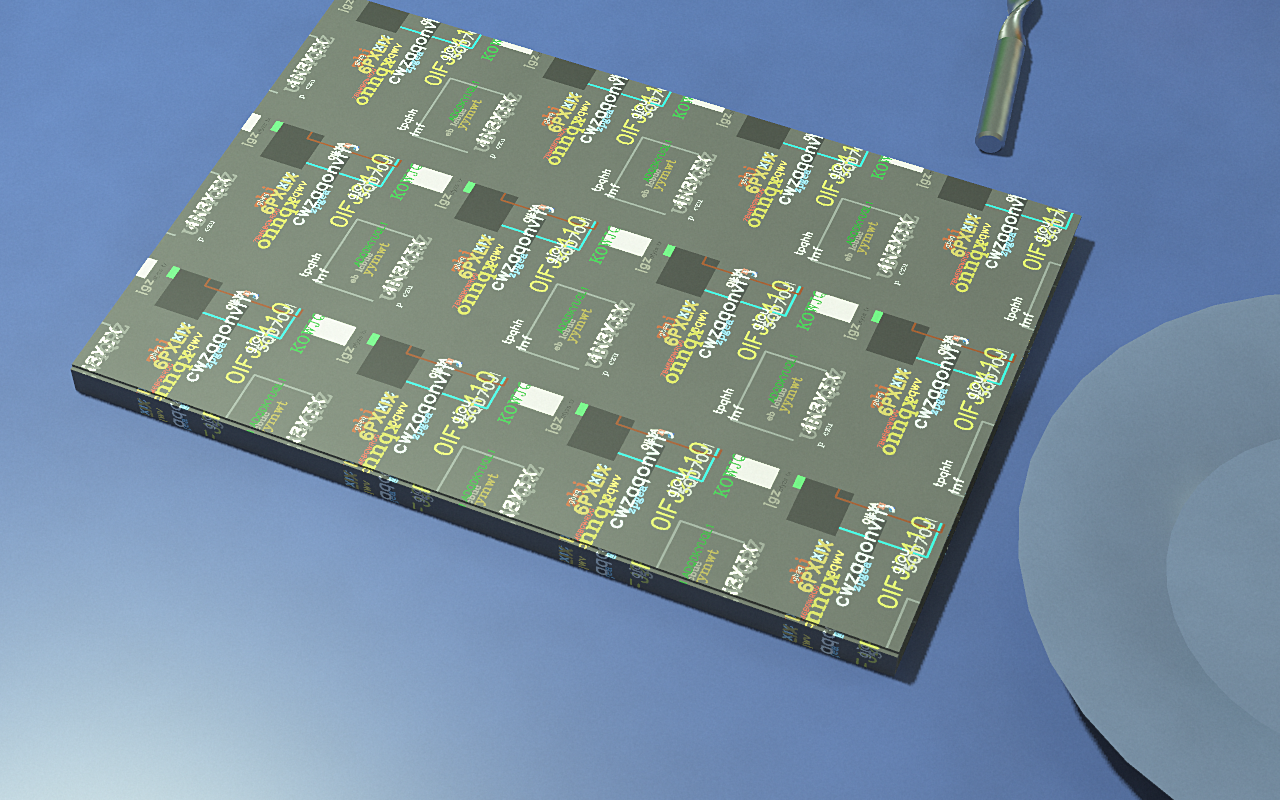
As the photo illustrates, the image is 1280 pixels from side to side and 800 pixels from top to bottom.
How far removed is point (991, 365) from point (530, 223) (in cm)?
13.4

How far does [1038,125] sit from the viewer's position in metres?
0.754

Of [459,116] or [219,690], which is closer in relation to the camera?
[219,690]

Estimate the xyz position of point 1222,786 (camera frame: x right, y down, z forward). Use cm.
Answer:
(13.6, 9.0, 59.9)

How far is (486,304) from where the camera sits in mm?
695

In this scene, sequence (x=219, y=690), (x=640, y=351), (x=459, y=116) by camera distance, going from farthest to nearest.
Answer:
1. (x=459, y=116)
2. (x=640, y=351)
3. (x=219, y=690)

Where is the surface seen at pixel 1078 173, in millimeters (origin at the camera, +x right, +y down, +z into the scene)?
(127, -66, 742)

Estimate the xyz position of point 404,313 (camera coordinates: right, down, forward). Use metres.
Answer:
(-0.064, -0.023, 0.693)

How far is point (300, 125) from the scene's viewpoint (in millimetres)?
737

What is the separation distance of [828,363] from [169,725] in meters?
0.197

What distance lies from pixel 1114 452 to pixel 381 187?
21.7 centimetres

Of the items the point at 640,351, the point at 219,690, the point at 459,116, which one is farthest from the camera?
the point at 459,116

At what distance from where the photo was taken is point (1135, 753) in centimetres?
60.2

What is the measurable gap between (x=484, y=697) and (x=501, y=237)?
14.4 cm

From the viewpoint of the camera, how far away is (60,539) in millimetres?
657

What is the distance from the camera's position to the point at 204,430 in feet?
2.220

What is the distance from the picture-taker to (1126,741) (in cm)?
60.4

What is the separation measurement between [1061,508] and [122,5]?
331mm

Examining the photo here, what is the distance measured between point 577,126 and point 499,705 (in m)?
0.190

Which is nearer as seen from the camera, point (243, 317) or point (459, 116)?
point (243, 317)

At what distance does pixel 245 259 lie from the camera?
2.310ft

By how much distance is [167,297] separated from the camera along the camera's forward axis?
695 mm
